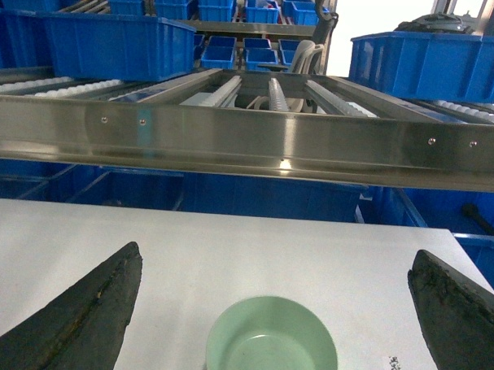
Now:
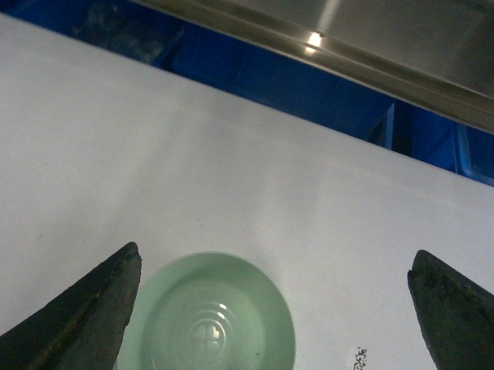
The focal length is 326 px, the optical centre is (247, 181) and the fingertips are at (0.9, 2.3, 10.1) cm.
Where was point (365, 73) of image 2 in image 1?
[325, 175]
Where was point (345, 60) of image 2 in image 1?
[310, 172]
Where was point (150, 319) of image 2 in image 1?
[220, 368]
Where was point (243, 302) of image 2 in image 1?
[288, 341]
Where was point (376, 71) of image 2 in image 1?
[333, 173]
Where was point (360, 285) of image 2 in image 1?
[372, 313]
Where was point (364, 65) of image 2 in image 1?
[324, 172]
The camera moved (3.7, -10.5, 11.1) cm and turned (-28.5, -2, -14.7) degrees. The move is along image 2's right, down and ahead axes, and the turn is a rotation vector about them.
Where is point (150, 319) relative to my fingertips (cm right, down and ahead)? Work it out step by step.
Match in image 1: (220, 368)
Lens distortion: small
Without the rotation = (220, 368) rotated by (28.5, 2, 14.7) degrees = (213, 180)
Parallax in y = 180 - 319 = -139 px
Pixels from centre = 180 - 181 = -1 px
Depth = (focal length · move down - pixels from centre · move ahead) / parallax = (326 · (-10.5) - (-1) · 11.1) / (-139) = (-3423 - (-11.1)) / (-139) = -3411.9 / (-139) = 24.5 cm
Right of the camera = (x - centre x) · depth / focal length = (150 - 247) · 24.5 / 326 = -7.3 cm
Down from the camera = (y - centre y) · depth / focal length = (319 - 181) · 24.5 / 326 = 10.4 cm
Offset = (right, down, depth) - fingertips = (-7.3, 10.4, 24.5) - (0.9, 2.3, 10.1) = (-8.2, 8.1, 14.4) cm
Would closing now pinch that exact spot? no
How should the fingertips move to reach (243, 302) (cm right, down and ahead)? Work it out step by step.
Match in image 1: (288, 341)
Lens distortion: small
Without the rotation = (288, 341) rotated by (28.5, 2, 14.7) degrees = (277, 175)
Parallax in y = 175 - 302 = -127 px
Pixels from centre = 175 - 181 = -6 px
Depth = (focal length · move down - pixels from centre · move ahead) / parallax = (326 · (-10.5) - (-6) · 11.1) / (-127) = (-3423 - (-66.6)) / (-127) = -3356.4 / (-127) = 26.4 cm
Right of the camera = (x - centre x) · depth / focal length = (243 - 247) · 26.4 / 326 = -0.3 cm
Down from the camera = (y - centre y) · depth / focal length = (302 - 181) · 26.4 / 326 = 9.8 cm
Offset = (right, down, depth) - fingertips = (-0.3, 9.8, 26.4) - (0.9, 2.3, 10.1) = (-1.2, 7.5, 16.3) cm
Would closing now pinch that exact spot? no
